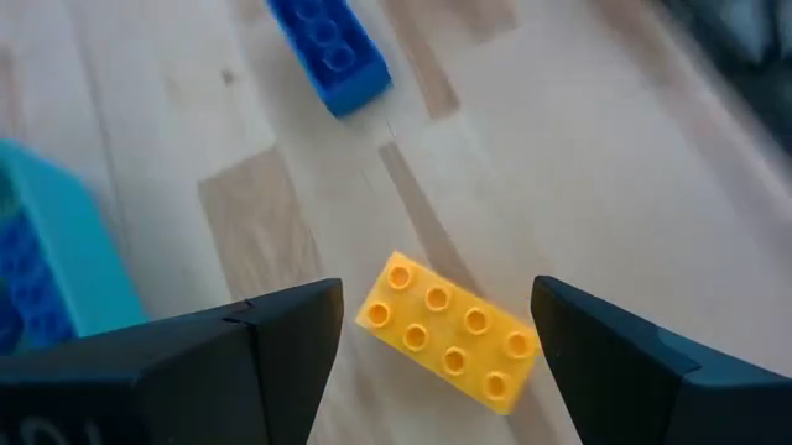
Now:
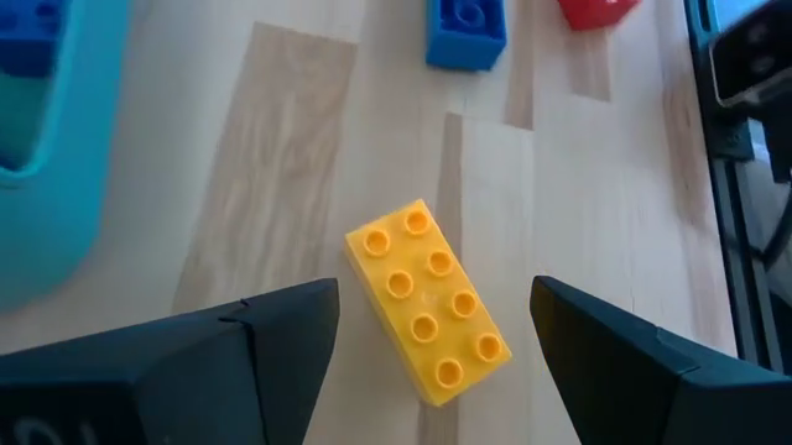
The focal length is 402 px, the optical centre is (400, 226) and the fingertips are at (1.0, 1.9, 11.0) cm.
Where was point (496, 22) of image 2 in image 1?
[367, 49]
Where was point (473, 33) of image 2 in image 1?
[352, 74]
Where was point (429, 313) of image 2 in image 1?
[452, 346]
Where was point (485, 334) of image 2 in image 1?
[509, 335]
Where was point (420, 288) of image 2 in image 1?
[433, 329]
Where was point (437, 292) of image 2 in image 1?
[449, 324]
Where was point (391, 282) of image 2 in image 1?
[408, 339]
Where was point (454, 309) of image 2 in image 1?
[471, 330]
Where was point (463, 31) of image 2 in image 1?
[342, 79]
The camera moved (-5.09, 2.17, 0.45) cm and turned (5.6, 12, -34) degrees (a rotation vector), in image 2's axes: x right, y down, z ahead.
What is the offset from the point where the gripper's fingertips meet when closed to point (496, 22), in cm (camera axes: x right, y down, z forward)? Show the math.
In image 1: (367, 49)
Lens distortion: small
With the camera's turn undone = (367, 49) rotated by (-5.6, -12, 34) degrees = (380, 78)
Parallax in x = 380 − 496 = -116 px
Pixels from centre = 380 − 400 = -20 px
Depth = (focal length × move right − pixels from centre × move ahead) ÷ parallax = (402 × (-5.09) − (-20) × 0.45) ÷ (-116) = (-2046.18 − (-9)) ÷ (-116) = -2037.18 ÷ (-116) = 17.6 cm
Right of the camera = (x − centre x) × depth ÷ focal length = (496 − 400) × 17.6 ÷ 402 = 4.2 cm
Down from the camera = (y − centre y) × depth ÷ focal length = (22 − 226) × 17.6 ÷ 402 = -8.9 cm
From the fingertips = (right, down, depth) − fingertips = (4.2, -8.9, 17.6) − (1.0, 1.9, 11.0) = (3.2, -10.8, 6.6) cm
Between the fingers? no
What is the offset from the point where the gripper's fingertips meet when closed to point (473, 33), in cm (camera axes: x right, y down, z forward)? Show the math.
In image 1: (352, 74)
Lens distortion: small
With the camera's turn undone = (352, 74) rotated by (-5.6, -12, 34) degrees = (355, 88)
Parallax in x = 355 − 473 = -118 px
Pixels from centre = 355 − 400 = -45 px
Depth = (focal length × move right − pixels from centre × move ahead) ÷ parallax = (402 × (-5.09) − (-45) × 0.45) ÷ (-118) = (-2046.18 − (-20.25)) ÷ (-118) = -2025.93 ÷ (-118) = 17.2 cm
Right of the camera = (x − centre x) × depth ÷ focal length = (473 − 400) × 17.2 ÷ 402 = 3.1 cm
Down from the camera = (y − centre y) × depth ÷ focal length = (33 − 226) × 17.2 ÷ 402 = -8.3 cm
From the fingertips = (right, down, depth) − fingertips = (3.1, -8.3, 17.2) − (1.0, 1.9, 11.0) = (2.1, -10.2, 6.2) cm
Between the fingers? no
